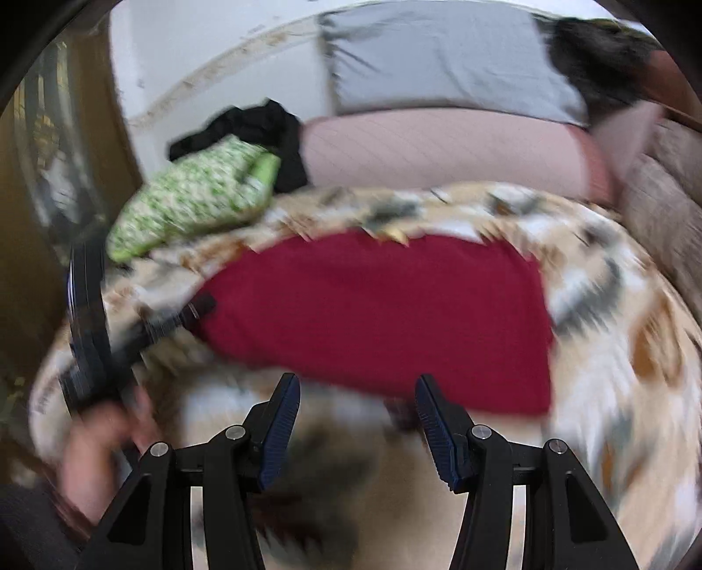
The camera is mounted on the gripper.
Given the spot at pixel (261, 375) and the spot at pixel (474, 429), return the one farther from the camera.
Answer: the spot at pixel (261, 375)
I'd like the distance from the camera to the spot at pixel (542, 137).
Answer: 14.4 inches
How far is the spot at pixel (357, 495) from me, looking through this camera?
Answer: 6.1 inches
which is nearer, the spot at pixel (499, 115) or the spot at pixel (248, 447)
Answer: the spot at pixel (248, 447)
